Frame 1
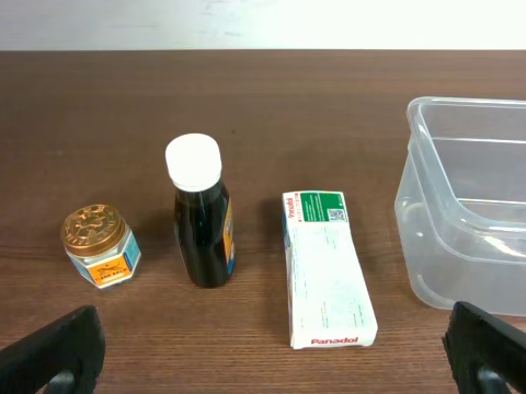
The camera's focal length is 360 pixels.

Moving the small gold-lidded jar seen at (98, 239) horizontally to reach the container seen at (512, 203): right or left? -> right
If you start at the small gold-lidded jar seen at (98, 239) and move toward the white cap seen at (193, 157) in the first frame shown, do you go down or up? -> up
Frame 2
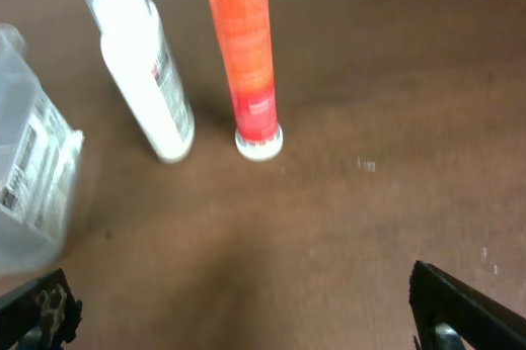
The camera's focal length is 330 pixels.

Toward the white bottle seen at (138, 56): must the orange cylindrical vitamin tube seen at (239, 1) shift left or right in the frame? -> left
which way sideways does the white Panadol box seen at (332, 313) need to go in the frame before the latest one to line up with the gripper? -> left
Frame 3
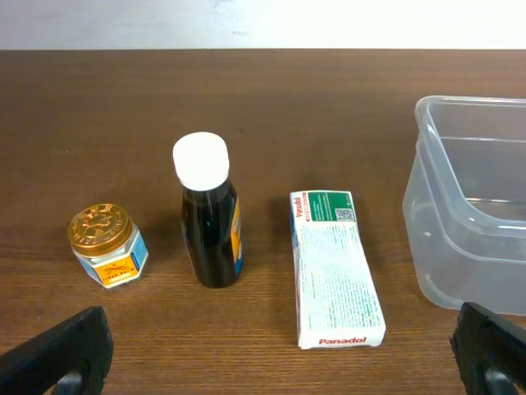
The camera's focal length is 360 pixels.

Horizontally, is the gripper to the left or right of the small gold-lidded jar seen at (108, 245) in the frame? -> right
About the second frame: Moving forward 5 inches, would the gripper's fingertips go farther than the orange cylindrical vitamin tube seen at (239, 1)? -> Yes
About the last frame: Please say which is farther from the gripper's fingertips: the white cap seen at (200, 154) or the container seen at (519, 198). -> container
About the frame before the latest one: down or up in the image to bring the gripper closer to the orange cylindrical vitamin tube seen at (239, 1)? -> up
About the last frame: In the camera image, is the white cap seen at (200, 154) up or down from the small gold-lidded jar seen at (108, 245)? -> up
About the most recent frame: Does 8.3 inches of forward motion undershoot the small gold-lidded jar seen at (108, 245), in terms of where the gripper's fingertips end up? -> No
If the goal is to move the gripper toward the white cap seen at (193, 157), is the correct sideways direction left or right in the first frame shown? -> left
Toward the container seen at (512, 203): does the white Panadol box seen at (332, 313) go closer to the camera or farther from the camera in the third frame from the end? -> farther
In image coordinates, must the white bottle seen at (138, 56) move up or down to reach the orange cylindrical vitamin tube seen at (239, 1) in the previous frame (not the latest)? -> up
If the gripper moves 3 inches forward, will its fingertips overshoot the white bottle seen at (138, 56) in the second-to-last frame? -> No
